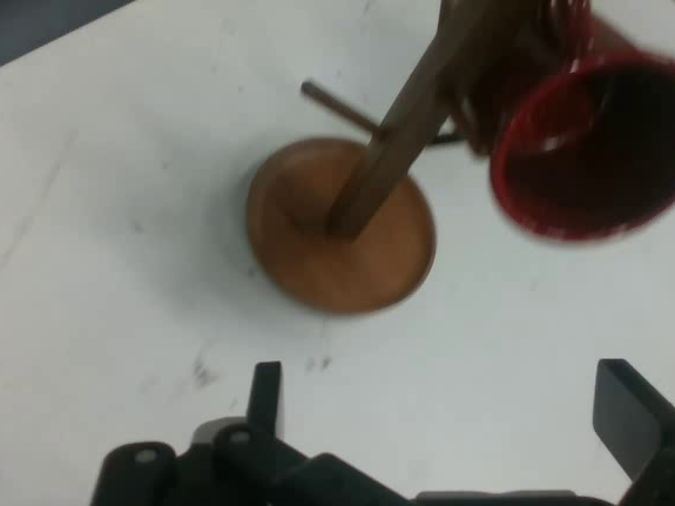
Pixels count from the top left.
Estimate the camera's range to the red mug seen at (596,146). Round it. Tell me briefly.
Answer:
Close to 15 in.
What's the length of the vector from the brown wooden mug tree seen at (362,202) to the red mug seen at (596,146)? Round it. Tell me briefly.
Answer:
About 6 in, straight-line.
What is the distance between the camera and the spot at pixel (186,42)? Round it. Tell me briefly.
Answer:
Maybe 23 in.
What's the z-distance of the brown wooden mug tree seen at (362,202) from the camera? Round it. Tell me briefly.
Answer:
I'd estimate 19 in.
